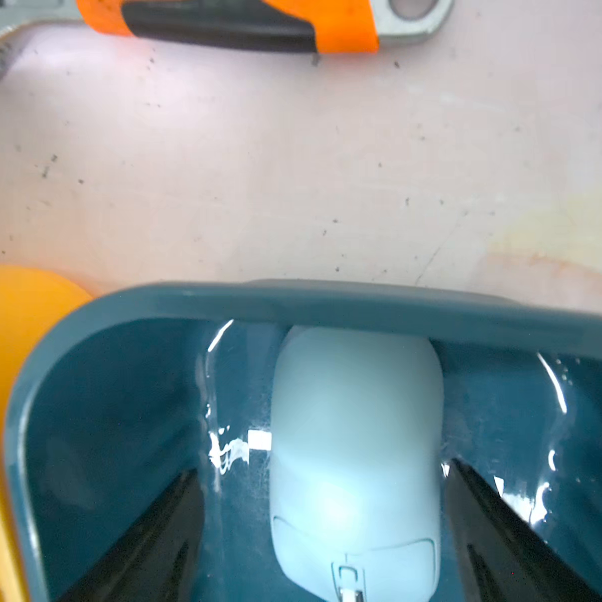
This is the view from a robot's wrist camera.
Fingertips: closer than 26 millimeters to the dark teal box seen at (366, 308)? Yes or no?
No
To center the gripper on the orange-handled wrench seen at (253, 20), go left or right?
Left
How far is it, along the gripper's heading, from the fingertips to the orange-handled wrench seen at (253, 20)?
55 millimeters
Looking at the wrist camera feed, what's the up/down separation between the orange-handled wrench seen at (253, 20) and the gripper's pointing line?
Up by 110 millimeters
